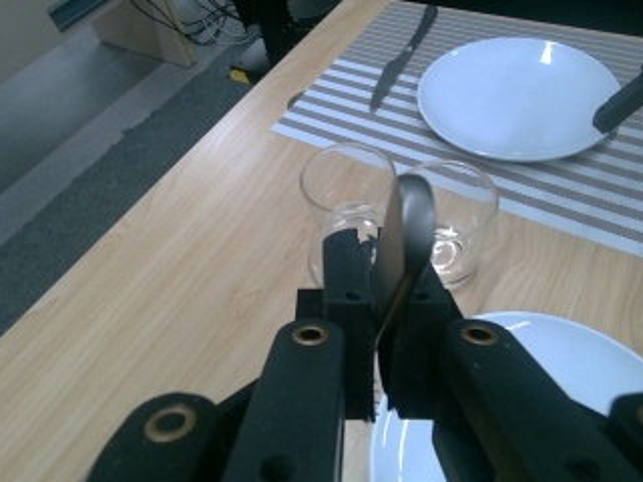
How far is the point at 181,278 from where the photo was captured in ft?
1.33

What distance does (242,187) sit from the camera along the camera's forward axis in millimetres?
460

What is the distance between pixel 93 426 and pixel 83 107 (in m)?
1.63

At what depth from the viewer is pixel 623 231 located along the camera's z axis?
36.3 centimetres

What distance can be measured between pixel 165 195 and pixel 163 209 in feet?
0.07

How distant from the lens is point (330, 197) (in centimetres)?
37.6

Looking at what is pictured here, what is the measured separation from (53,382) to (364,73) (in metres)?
0.47

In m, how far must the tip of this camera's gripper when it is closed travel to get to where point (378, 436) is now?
0.21

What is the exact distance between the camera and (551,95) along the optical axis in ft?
1.52

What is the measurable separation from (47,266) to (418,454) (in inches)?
49.50

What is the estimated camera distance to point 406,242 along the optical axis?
0.227 ft

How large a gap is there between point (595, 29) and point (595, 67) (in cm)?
16.2

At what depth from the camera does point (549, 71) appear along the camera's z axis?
48.3cm

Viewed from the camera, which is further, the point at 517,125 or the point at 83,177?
the point at 83,177

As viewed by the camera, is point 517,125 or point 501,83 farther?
point 501,83

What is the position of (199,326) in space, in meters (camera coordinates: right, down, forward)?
(-0.104, 0.073, 0.372)

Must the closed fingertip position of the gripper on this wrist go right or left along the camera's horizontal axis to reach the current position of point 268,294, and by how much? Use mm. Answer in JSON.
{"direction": "left", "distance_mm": 56}

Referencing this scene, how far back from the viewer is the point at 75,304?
404mm

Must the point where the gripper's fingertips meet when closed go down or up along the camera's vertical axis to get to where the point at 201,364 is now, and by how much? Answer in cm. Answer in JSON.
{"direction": "down", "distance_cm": 9.2}

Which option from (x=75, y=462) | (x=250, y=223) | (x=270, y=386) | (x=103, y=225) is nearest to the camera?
(x=270, y=386)

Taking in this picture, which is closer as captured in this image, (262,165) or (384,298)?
(384,298)

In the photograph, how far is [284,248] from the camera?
0.41 metres

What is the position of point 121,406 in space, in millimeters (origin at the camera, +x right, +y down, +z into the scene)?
(-157, 131, 342)

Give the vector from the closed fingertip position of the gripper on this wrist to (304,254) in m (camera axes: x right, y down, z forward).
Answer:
(-0.025, 0.004, 0.286)

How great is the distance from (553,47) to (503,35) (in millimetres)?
77

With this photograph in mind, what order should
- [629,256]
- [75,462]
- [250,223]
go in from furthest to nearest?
1. [250,223]
2. [629,256]
3. [75,462]

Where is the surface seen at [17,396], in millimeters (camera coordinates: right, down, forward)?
(-253, 129, 359)
